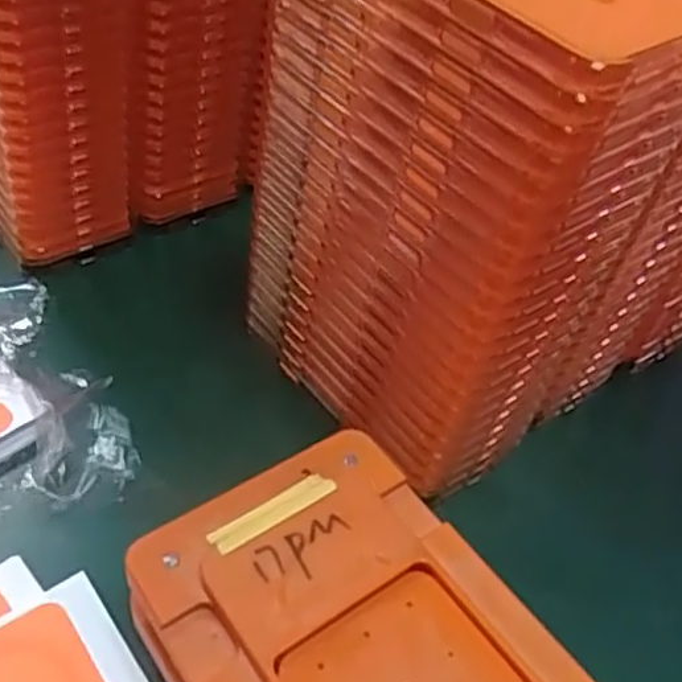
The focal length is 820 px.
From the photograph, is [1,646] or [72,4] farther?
[72,4]

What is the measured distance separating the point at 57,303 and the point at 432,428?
9.62 inches

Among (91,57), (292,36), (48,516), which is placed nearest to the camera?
(292,36)

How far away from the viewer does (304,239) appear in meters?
0.40

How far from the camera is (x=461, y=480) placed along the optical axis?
41.6 cm

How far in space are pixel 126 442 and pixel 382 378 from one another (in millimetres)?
131

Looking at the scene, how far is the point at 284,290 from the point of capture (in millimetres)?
433

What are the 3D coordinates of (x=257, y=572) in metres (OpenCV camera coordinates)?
(-0.031, 0.084, 0.303)

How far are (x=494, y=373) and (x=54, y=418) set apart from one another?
0.715ft

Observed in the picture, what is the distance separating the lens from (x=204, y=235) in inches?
21.57

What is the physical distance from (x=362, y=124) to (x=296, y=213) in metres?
0.08

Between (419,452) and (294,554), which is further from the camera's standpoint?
(419,452)

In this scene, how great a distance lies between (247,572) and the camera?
30.4 centimetres

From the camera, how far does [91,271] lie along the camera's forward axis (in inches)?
20.44

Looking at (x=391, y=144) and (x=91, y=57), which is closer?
(x=391, y=144)

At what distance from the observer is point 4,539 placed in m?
0.38

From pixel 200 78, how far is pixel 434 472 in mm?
271

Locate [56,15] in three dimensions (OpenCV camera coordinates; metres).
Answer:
(-0.143, -0.163, 0.397)

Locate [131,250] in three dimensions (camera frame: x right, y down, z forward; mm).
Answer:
(-139, -60, 535)

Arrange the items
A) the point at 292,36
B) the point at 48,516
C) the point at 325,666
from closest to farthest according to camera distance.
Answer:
the point at 325,666 → the point at 292,36 → the point at 48,516

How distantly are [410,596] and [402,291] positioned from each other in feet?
0.39

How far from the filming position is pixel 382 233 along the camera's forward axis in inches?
13.40

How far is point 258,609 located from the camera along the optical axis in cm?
29.5
